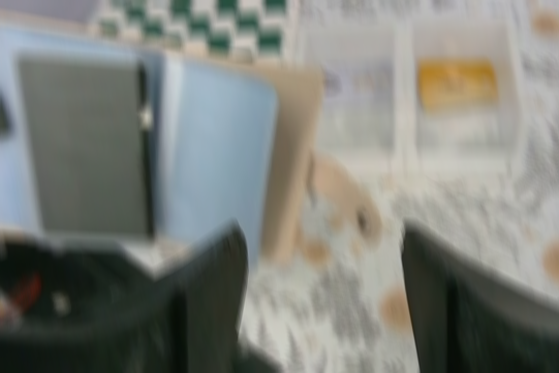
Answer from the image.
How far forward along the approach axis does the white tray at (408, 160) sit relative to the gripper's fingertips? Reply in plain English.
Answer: The forward offset of the white tray at (408, 160) from the gripper's fingertips along the approach axis is 0.231 meters.
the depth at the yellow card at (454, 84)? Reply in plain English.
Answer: The yellow card at (454, 84) sits 0.535 meters from the camera.
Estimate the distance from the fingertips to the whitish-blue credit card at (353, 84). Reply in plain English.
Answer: From the fingertips, the distance to the whitish-blue credit card at (353, 84) comes to 0.429 meters.
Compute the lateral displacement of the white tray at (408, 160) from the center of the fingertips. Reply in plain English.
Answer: The horizontal offset in the image from the tool tip to the white tray at (408, 160) is 0.086 meters right.
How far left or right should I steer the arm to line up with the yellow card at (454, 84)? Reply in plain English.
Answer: Relative to the jaws, the side-to-side position of the yellow card at (454, 84) is 0.155 meters right.
